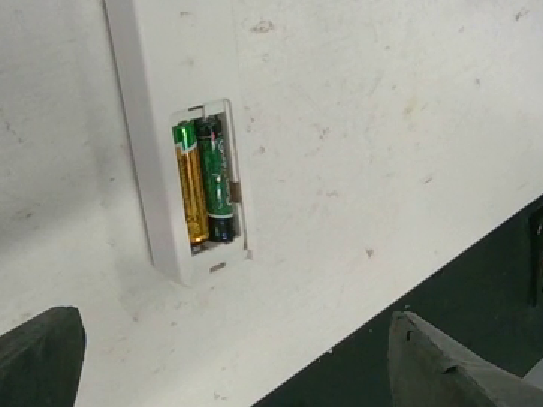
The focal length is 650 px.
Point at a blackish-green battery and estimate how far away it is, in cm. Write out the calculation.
Location: (210, 127)
Endpoints: (208, 118), (224, 241)
Span in pixels = sqrt((224 - 208)**2 + (241 - 118)**2) = 124 px
True span ~ 4.4 cm
Depth = focal length * true span / span in pixels = 650 * 4.4 / 124 = 23.1 cm
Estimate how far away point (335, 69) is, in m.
0.27
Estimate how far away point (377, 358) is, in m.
0.34
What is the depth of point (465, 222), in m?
0.36
